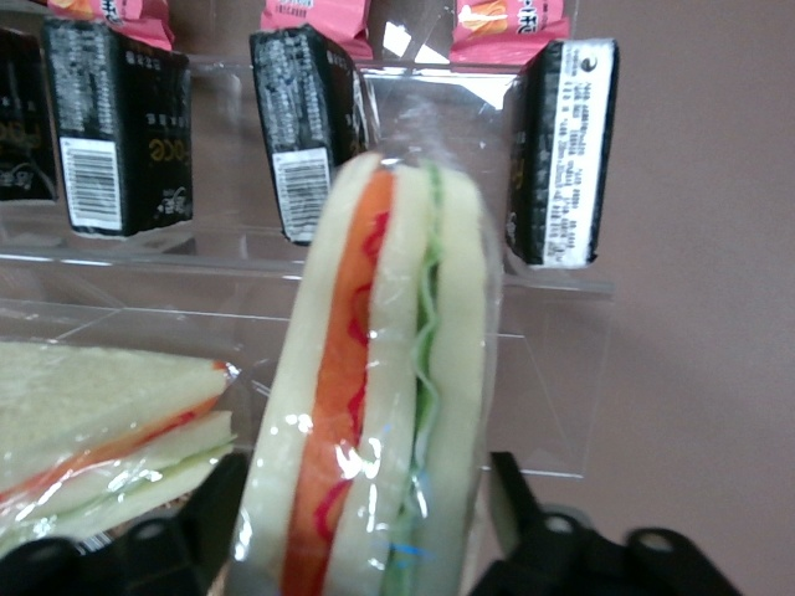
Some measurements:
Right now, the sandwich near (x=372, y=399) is 5.5 cm from the gripper tips.
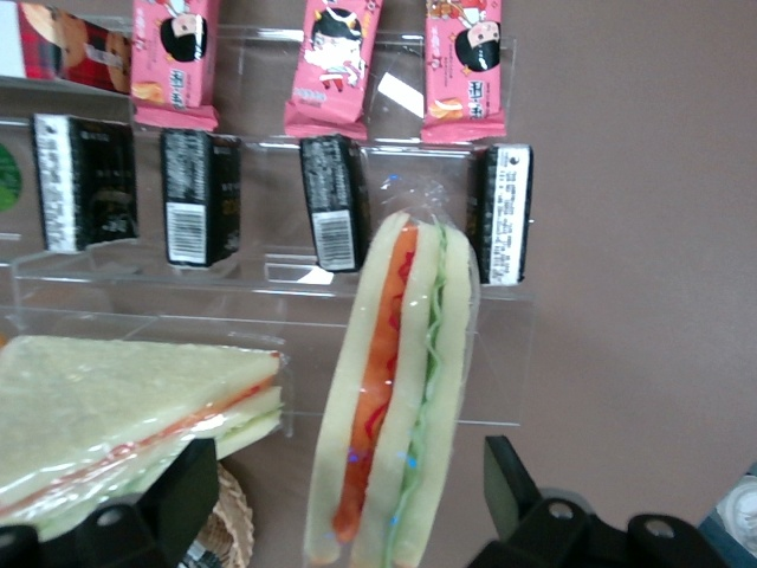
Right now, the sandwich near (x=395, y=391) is 3.4 cm from the gripper tips.
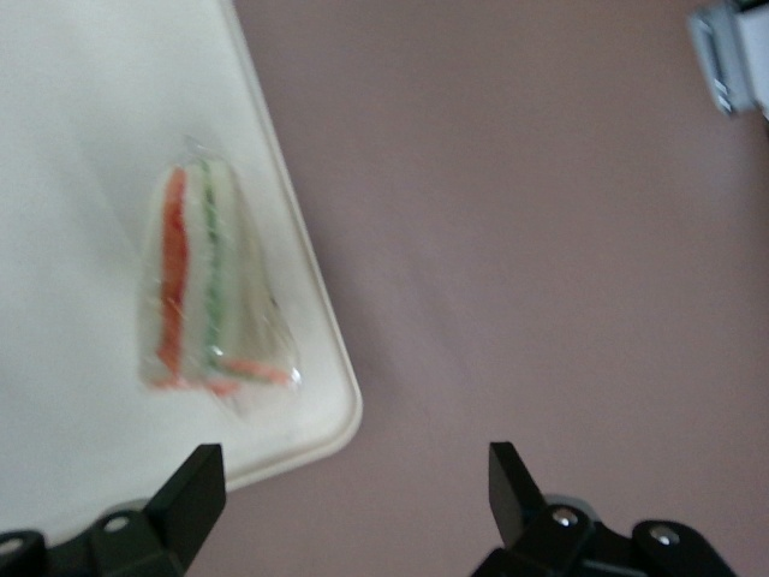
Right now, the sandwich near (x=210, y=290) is 12.3 cm from the gripper tips.
